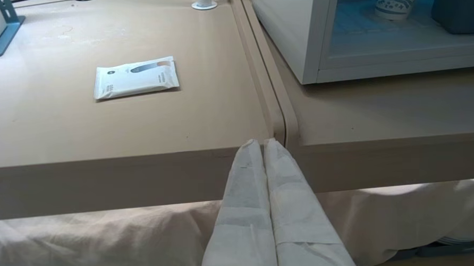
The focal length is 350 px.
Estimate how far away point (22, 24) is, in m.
0.725
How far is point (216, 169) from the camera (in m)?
0.439
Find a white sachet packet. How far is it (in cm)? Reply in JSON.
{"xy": [143, 77], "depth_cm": 53.3}
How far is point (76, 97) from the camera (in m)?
0.507
